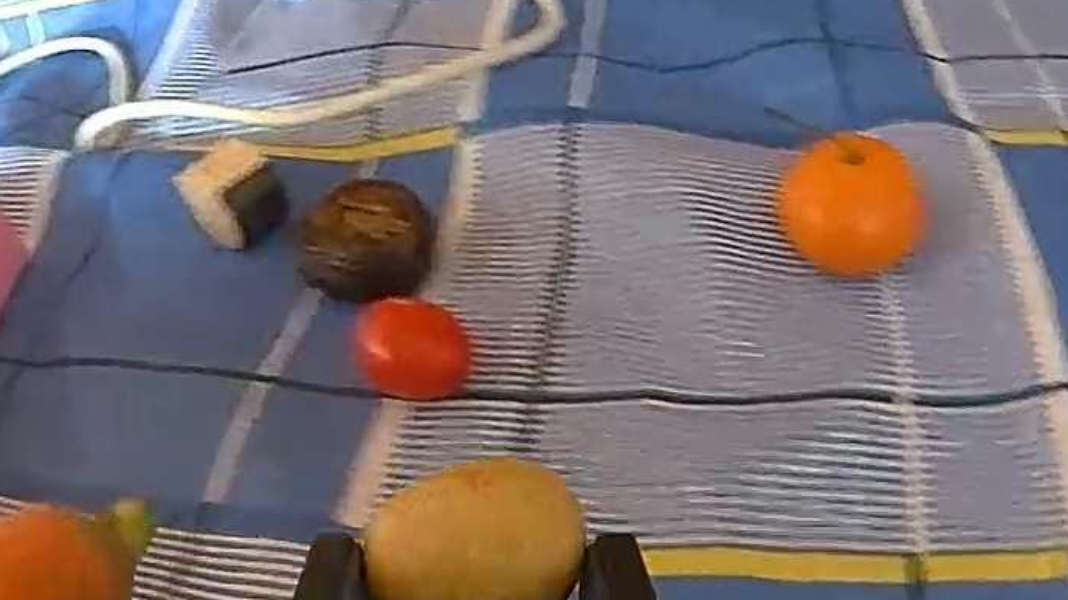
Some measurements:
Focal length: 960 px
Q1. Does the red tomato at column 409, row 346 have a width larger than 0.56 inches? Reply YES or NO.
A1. YES

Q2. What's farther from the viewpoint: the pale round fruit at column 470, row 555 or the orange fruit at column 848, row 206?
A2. orange fruit

